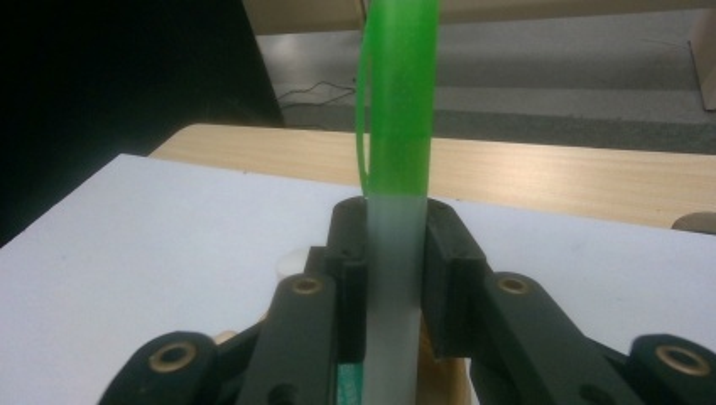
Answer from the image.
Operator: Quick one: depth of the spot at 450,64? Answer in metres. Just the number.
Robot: 1.893
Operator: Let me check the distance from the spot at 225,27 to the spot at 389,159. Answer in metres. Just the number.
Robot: 1.111
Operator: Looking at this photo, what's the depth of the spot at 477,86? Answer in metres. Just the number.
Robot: 1.684
